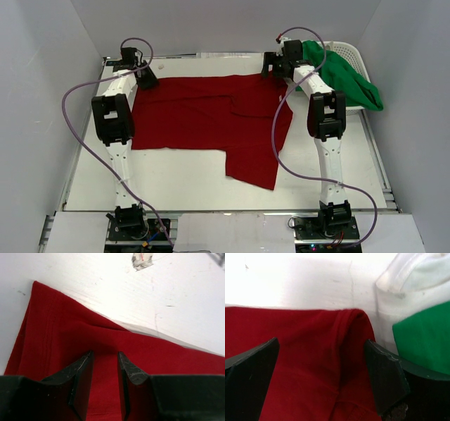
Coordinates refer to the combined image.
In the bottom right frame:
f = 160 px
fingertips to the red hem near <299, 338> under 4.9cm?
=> yes
